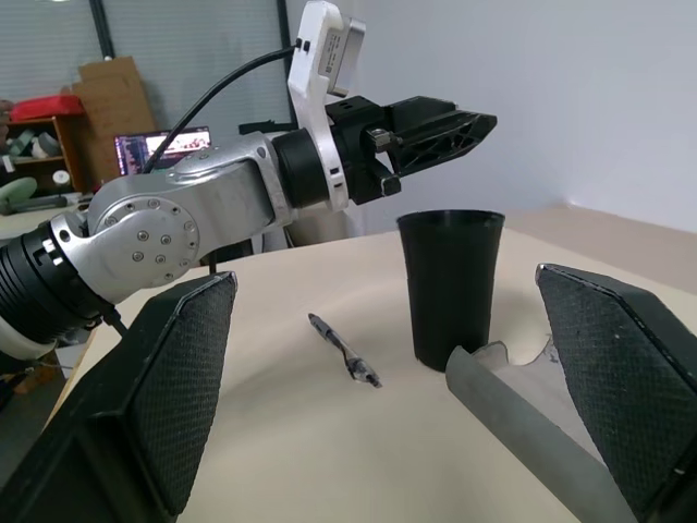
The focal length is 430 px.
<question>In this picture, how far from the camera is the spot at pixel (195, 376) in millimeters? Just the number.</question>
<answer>75</answer>
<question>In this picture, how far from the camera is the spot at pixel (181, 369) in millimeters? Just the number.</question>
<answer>70</answer>
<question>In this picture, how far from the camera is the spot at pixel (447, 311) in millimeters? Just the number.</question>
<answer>303</answer>
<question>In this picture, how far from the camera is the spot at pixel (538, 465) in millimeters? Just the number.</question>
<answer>232</answer>
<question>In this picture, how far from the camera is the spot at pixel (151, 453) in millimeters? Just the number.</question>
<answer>61</answer>
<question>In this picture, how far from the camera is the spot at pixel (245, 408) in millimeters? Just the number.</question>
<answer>308</answer>
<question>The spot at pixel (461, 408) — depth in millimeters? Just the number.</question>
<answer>293</answer>
